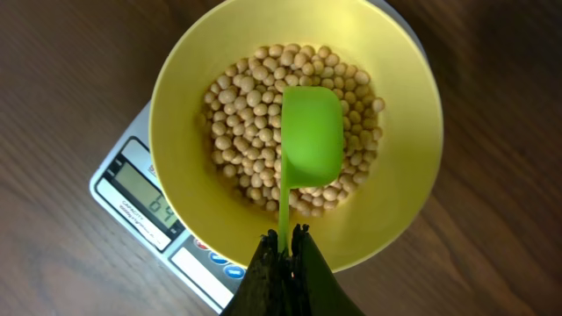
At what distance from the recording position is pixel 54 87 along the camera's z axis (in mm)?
206

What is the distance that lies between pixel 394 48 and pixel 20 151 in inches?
10.51

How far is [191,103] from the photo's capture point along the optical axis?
13.6 cm

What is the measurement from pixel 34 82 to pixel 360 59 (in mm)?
230

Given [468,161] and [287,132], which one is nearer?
[287,132]

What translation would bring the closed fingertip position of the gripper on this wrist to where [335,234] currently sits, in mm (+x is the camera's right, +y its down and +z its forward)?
(28, 3, 44)

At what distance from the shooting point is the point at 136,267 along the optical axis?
221 millimetres

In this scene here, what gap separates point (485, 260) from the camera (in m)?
0.20

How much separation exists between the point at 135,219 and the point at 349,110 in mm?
160

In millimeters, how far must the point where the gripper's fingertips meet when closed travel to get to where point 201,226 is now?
47

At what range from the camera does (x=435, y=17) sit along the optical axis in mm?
179

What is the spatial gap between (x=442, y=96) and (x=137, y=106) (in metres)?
0.21

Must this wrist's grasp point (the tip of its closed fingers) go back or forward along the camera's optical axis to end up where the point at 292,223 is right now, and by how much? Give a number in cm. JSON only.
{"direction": "forward", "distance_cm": 5.9}

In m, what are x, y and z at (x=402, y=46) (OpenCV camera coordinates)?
(0.047, -0.041, 0.107)

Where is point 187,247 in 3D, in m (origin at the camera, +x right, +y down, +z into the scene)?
(-0.063, 0.063, 0.196)

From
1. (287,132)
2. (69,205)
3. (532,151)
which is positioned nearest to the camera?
(287,132)

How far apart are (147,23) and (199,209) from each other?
142 mm

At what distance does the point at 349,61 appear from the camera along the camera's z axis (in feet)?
0.47

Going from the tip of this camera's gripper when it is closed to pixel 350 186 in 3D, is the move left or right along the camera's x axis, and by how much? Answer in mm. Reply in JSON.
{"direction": "right", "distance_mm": 39}

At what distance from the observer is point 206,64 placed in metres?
0.13

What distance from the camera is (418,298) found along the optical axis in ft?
0.68

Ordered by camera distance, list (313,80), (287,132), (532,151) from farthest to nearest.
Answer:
(532,151) → (313,80) → (287,132)

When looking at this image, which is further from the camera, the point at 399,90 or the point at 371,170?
the point at 371,170

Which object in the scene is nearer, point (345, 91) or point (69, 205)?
point (345, 91)

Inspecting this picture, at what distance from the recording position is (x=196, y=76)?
13.1 cm

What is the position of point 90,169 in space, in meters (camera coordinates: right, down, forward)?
(-0.142, 0.010, 0.213)

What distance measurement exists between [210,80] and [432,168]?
0.11 metres
